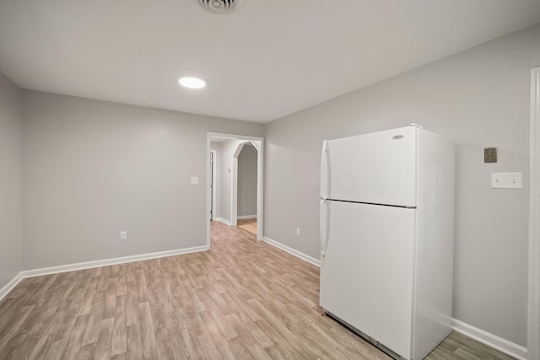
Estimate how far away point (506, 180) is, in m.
1.779
